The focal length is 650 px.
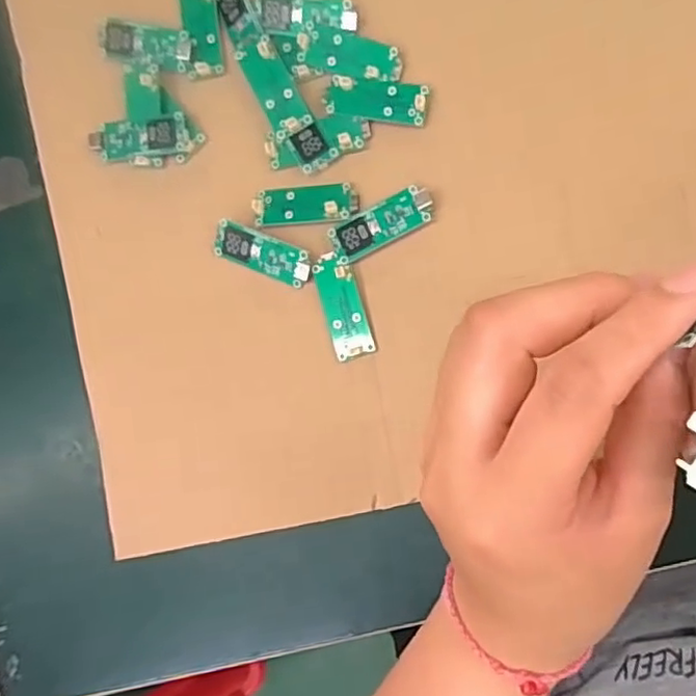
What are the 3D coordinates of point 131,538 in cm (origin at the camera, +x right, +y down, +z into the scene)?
(-10.8, 9.9, 35.0)

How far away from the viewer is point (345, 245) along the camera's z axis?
0.314 metres

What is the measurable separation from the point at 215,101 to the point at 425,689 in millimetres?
288

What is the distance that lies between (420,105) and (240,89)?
95 mm

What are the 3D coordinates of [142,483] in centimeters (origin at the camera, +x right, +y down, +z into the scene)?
(-10.4, 7.2, 35.6)

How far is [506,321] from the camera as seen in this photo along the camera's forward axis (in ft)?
0.479

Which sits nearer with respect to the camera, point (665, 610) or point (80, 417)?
point (665, 610)

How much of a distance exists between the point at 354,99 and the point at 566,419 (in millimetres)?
231

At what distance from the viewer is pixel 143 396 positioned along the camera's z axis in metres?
0.363

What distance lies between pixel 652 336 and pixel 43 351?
32.0 cm

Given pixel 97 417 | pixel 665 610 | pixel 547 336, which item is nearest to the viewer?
pixel 547 336

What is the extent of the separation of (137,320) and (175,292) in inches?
0.94

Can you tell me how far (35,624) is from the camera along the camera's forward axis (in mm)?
364

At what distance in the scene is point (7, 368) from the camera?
37.8 cm

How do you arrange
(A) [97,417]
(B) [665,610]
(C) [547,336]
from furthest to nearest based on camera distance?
(A) [97,417], (B) [665,610], (C) [547,336]

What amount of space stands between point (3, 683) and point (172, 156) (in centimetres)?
29.1

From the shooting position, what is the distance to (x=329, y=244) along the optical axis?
0.320 m

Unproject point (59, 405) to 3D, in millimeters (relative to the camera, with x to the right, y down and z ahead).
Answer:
(-146, 31, 366)

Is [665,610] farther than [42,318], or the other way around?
[42,318]

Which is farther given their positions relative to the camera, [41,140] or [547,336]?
[41,140]

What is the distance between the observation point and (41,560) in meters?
0.366

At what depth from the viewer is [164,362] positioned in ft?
1.194

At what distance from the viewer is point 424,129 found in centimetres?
31.1
